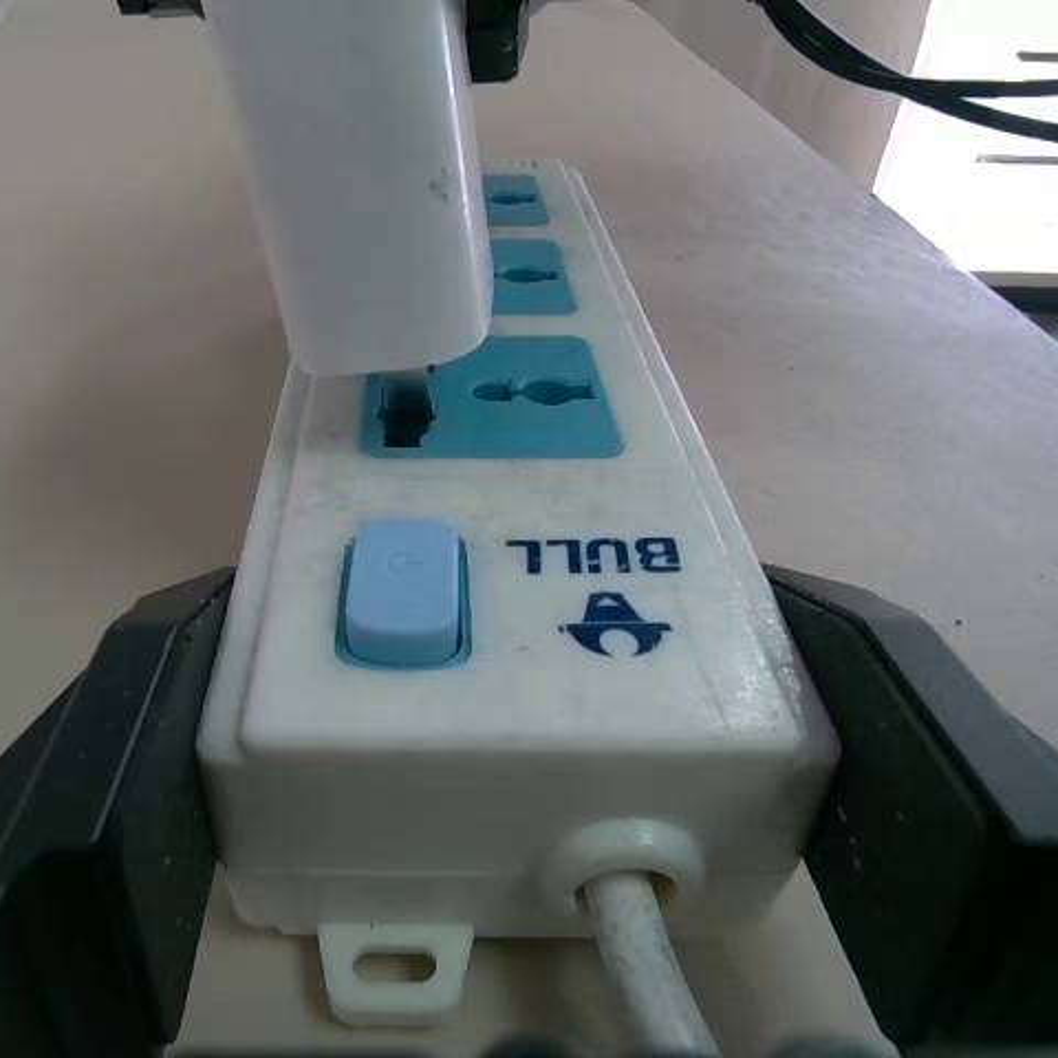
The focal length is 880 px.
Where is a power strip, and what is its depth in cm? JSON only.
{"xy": [510, 677], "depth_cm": 8.0}
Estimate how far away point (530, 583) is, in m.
0.090
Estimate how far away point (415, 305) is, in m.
0.097
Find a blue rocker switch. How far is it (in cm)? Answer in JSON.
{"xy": [402, 600], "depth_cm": 8.3}
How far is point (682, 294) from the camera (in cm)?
23.5
